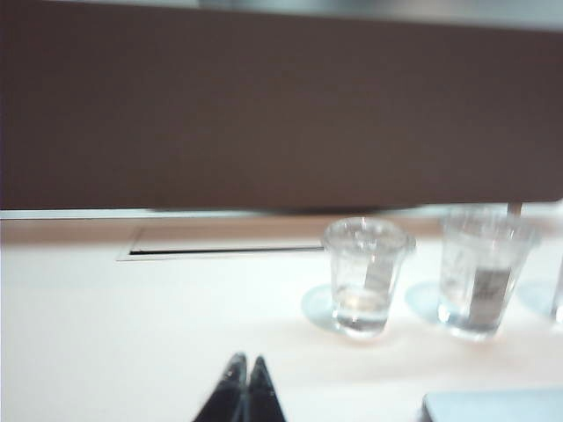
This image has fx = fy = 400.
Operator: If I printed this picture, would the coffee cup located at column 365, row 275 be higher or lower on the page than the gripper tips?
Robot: higher
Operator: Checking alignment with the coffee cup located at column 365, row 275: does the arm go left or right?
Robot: right
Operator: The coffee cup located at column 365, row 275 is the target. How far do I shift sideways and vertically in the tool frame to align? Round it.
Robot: 8 centimeters right, 17 centimeters down
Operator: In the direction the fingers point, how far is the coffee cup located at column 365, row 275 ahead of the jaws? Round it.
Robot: 26 centimeters
